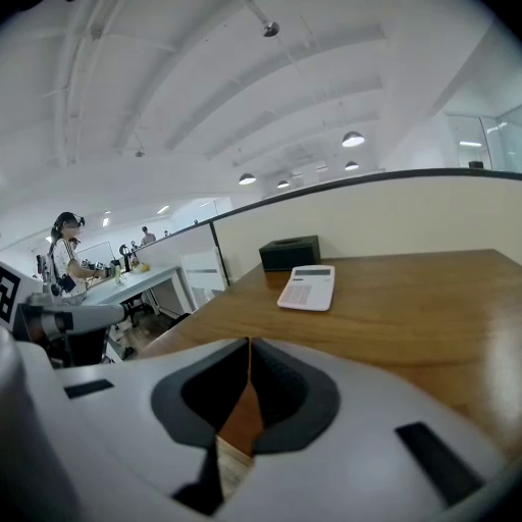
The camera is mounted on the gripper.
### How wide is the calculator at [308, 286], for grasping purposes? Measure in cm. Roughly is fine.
12 cm

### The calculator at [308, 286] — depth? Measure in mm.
363 mm

